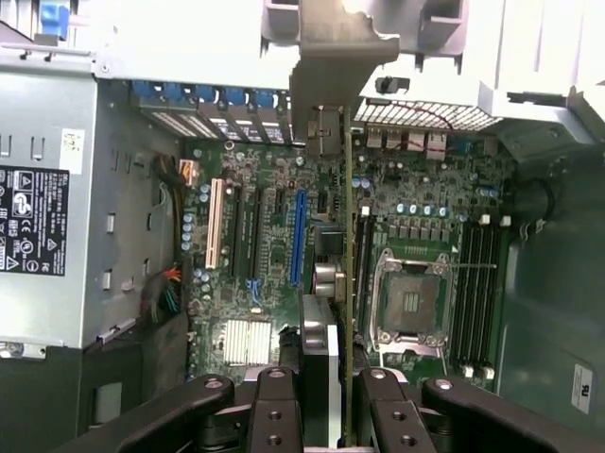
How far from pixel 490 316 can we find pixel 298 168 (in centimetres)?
23.8

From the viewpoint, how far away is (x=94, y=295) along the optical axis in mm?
235

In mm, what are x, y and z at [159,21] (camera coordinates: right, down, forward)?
(-147, -217, 380)

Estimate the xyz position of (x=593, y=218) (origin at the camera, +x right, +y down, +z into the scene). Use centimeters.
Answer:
(20.1, -0.9, 25.3)

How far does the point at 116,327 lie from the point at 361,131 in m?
0.258

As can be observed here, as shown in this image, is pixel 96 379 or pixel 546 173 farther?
pixel 546 173

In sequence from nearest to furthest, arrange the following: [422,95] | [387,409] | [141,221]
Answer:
[387,409]
[422,95]
[141,221]

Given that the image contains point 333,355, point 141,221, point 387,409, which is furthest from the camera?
point 141,221

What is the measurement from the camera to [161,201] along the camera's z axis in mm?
331

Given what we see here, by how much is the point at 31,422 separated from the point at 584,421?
0.359 metres

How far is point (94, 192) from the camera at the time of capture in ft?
0.739

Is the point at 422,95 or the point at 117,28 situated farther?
the point at 117,28

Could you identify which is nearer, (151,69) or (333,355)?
(333,355)

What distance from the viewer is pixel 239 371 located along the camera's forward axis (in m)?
0.369

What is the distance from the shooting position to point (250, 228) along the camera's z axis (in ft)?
1.202

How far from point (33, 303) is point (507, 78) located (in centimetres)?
45.2

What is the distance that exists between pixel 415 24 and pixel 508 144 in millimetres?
164

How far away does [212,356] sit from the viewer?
37.1cm

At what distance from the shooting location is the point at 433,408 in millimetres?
97

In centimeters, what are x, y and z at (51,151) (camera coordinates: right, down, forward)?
(-15.0, -4.8, 22.1)

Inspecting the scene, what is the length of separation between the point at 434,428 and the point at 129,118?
0.262 metres

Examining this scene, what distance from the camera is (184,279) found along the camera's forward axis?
1.150ft

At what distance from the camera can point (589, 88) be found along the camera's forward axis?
217mm
